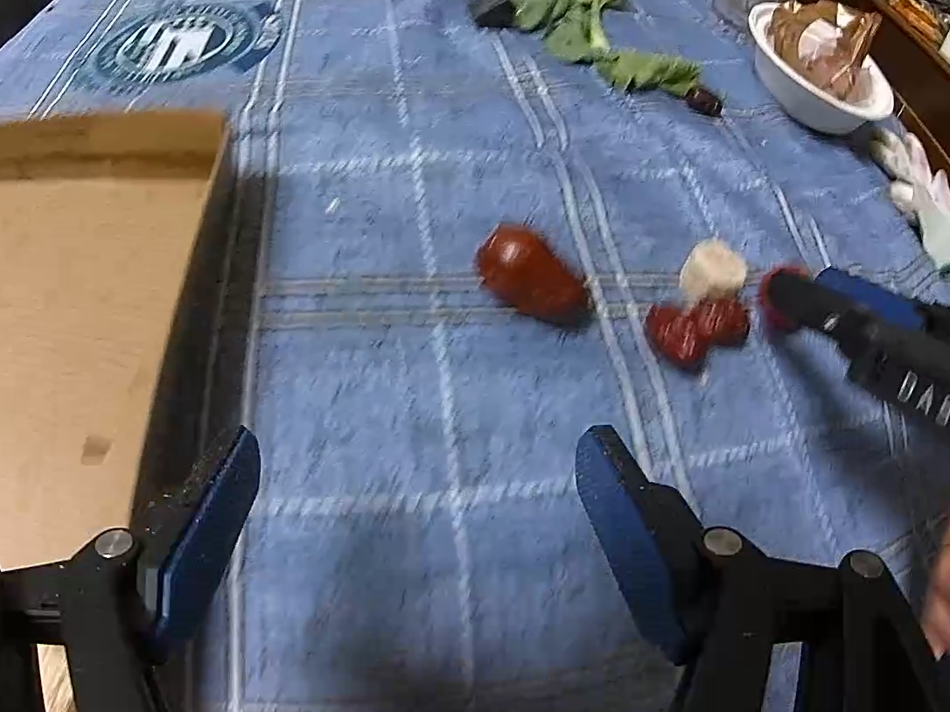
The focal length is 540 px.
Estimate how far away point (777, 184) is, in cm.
28.7
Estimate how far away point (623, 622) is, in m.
0.142
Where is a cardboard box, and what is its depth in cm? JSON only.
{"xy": [10, 314], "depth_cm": 18.2}
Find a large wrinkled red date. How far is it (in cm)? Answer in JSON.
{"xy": [516, 263], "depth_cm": 19.7}
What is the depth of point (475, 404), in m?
0.188
